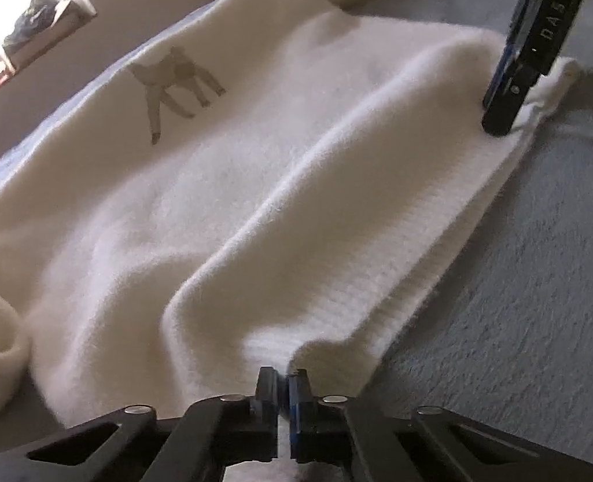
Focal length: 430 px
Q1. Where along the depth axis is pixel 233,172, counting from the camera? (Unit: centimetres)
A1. ~29.6 centimetres

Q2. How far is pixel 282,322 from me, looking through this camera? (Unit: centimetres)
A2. ~17.9 centimetres

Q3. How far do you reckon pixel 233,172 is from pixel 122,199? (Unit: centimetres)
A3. ~9.0 centimetres

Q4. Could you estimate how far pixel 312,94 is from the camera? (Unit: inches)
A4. ~13.5 inches

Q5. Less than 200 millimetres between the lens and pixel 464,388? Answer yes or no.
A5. Yes

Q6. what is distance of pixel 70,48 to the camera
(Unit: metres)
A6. ~1.383 metres

